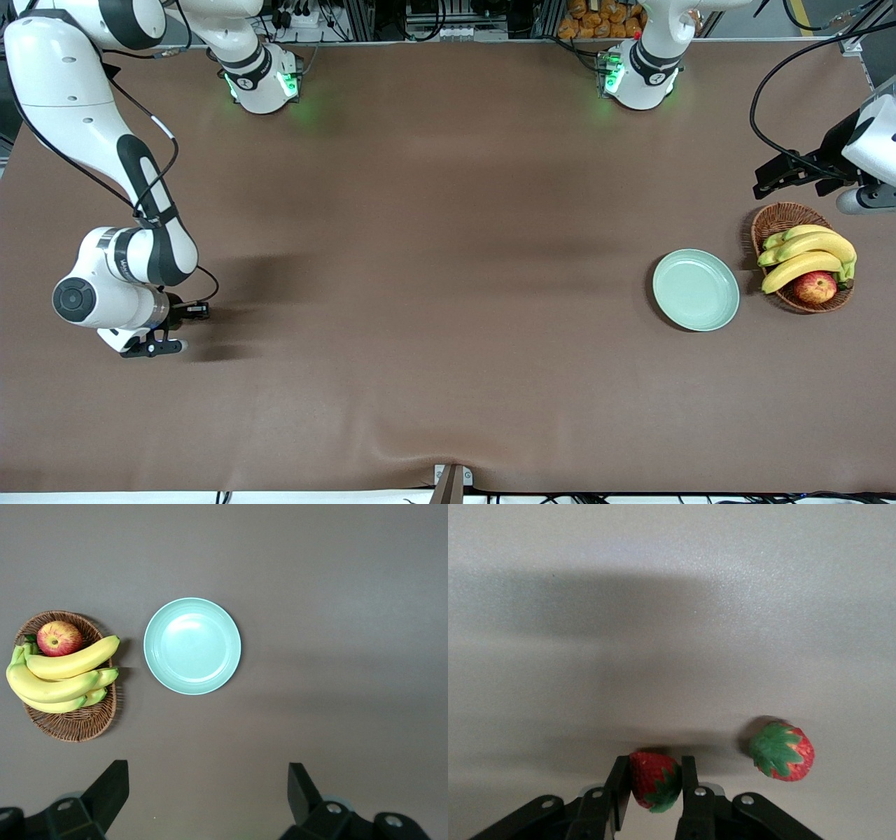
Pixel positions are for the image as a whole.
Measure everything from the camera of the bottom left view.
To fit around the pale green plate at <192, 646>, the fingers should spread 8 inches.
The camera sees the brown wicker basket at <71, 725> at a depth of 24 inches.
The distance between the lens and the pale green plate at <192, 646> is 22 inches.
